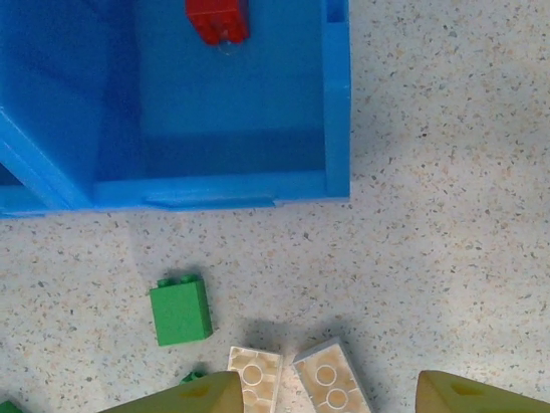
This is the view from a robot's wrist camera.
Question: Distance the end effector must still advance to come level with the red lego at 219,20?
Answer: approx. 20.3 cm

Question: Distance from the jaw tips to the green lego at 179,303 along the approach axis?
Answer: approx. 14.0 cm

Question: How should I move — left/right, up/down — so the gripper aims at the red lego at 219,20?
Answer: 6.5 cm to the left, 9.0 cm up

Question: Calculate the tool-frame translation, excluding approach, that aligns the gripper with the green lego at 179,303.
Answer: 9.4 cm to the left, 7.3 cm down

